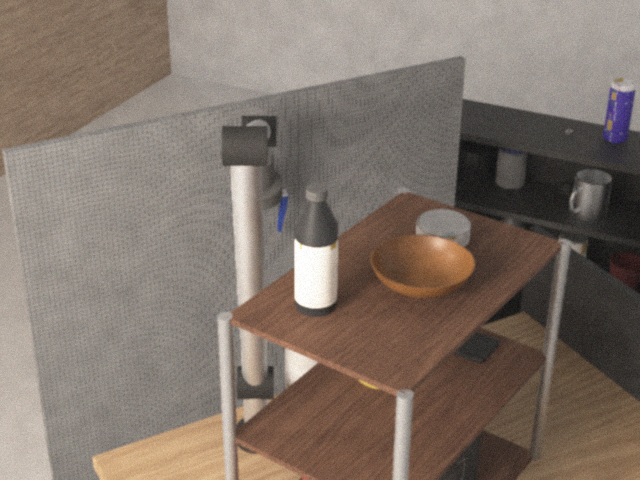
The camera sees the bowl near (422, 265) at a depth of 1.67 m.
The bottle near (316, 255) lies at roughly 1.50 m from the camera.
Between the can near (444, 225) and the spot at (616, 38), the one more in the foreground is the can near (444, 225).
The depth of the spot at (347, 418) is 1.70 m.
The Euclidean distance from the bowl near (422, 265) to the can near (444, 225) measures 0.09 m.
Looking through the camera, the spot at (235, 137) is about 1.54 m away.
